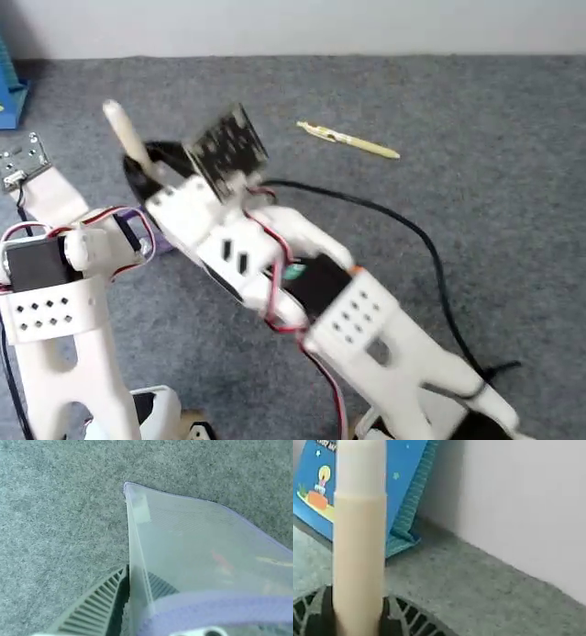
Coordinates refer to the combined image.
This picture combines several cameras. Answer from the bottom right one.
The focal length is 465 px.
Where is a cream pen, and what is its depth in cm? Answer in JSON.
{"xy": [358, 575], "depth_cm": 11.9}
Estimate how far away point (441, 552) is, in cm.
54.5
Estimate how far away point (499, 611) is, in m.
0.464
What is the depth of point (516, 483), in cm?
51.0
